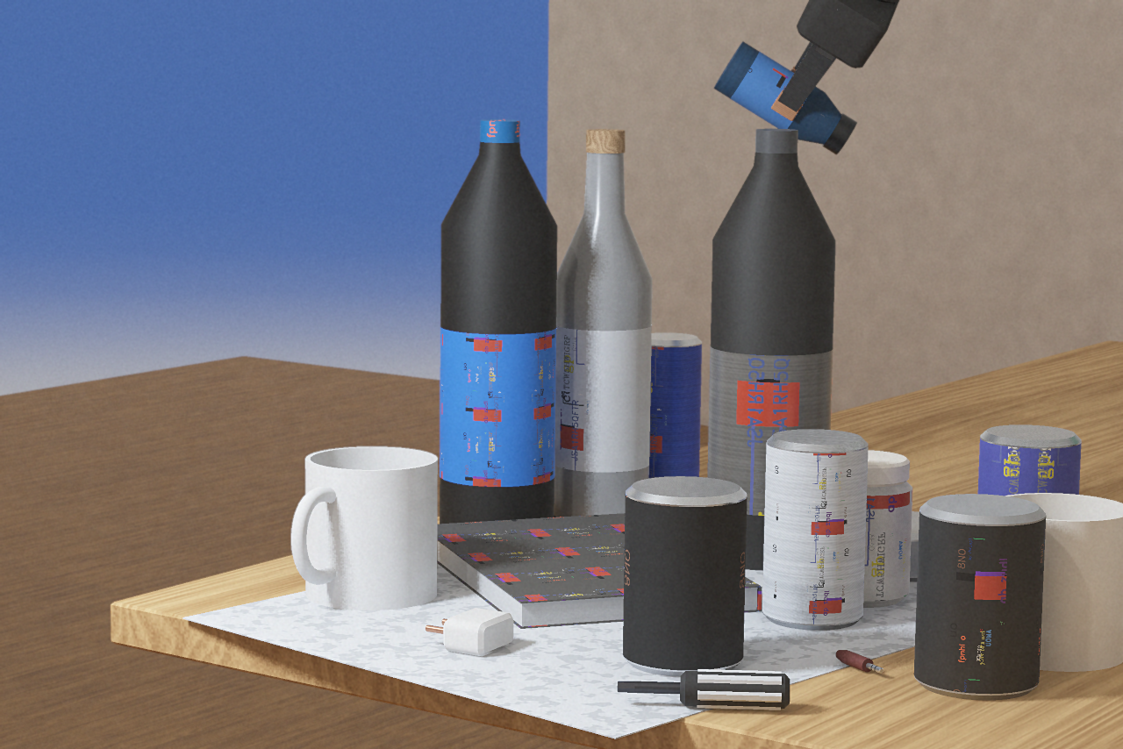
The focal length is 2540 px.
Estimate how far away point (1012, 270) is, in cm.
596.7
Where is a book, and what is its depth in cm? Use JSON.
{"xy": [547, 567], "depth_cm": 173.4}
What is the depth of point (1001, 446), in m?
1.659
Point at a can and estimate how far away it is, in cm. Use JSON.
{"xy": [684, 574], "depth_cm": 151.6}
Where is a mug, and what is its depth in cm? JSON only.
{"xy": [368, 528], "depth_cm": 167.4}
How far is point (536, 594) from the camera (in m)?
1.658
